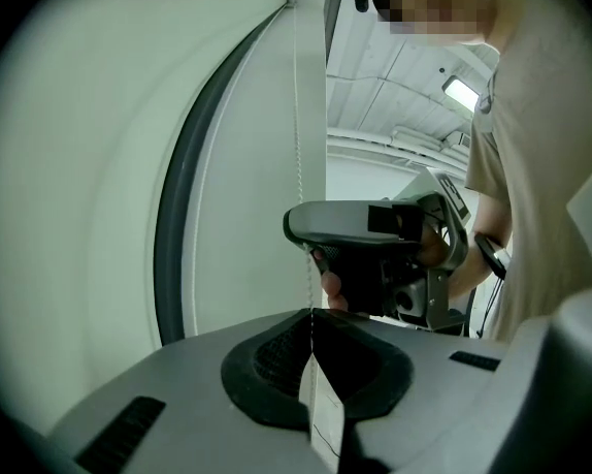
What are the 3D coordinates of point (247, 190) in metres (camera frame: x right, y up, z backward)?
(-0.080, 0.075, -0.244)

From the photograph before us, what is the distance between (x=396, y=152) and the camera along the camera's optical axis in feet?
5.19

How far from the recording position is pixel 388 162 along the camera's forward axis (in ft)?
6.08

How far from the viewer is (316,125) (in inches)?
10.06

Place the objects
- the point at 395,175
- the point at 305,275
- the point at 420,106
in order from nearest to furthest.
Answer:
the point at 305,275 < the point at 420,106 < the point at 395,175

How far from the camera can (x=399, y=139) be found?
56.03 inches

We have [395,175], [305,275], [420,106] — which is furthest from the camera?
[395,175]

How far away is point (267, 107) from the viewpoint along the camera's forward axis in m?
0.26

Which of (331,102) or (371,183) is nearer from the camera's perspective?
(331,102)

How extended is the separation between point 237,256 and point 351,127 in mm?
2280

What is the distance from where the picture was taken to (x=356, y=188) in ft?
6.13

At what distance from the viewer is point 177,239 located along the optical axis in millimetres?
226

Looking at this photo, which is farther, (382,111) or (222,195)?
(382,111)

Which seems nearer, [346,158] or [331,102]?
[331,102]

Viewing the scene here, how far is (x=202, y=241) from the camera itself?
23.6 centimetres

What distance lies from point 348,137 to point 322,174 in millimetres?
1733

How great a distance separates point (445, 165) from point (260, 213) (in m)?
2.74

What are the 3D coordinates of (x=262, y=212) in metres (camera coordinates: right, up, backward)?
(-0.053, 0.039, -0.240)

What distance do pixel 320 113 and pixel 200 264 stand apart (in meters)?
0.35

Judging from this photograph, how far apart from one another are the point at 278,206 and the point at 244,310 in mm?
170

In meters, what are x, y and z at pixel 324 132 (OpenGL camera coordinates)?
(0.050, 0.195, -0.254)

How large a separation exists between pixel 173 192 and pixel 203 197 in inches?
1.97

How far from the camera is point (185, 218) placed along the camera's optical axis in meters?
0.24
